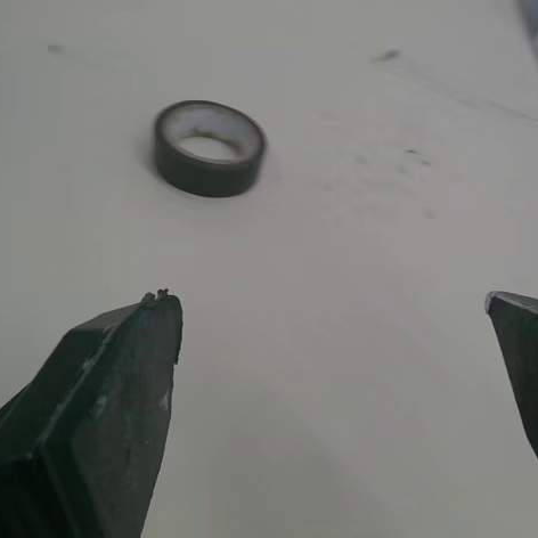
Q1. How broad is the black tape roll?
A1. 4.8 cm

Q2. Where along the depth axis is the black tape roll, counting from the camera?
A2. 20.0 cm

